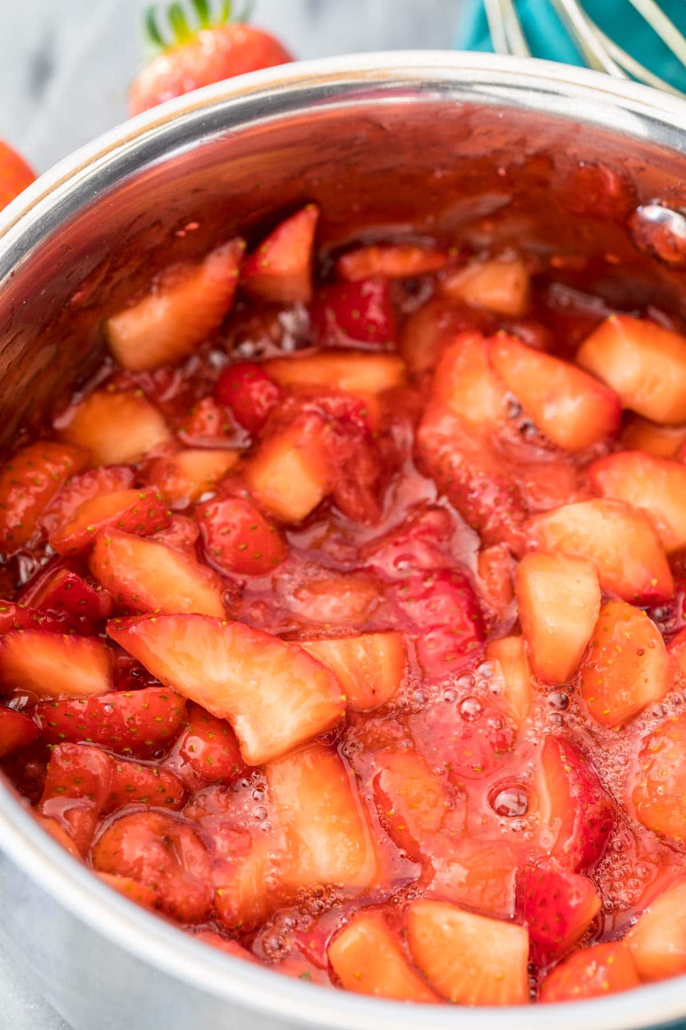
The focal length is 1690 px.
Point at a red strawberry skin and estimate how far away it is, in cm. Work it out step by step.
Pixel: (204, 63)
Edge pixels: (128, 92), (272, 38)
Size in pixels = √((272 - 128)² + (92 - 38)²) = 154 px
Real size ≈ 3.3 cm
Depth = focal length × real size / size in pixels = 1690 × 3.3 / 154 = 36.2 cm
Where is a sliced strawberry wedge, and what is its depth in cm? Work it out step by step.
Pixel: (238, 677)
Edge pixels: (114, 621), (334, 724)
Size in pixels = √((334 - 114)² + (724 - 621)²) = 243 px
Real size ≈ 4.0 cm
Depth = focal length × real size / size in pixels = 1690 × 4.0 / 243 = 27.8 cm
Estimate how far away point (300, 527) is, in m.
0.319
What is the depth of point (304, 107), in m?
0.302
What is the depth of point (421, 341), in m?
0.339
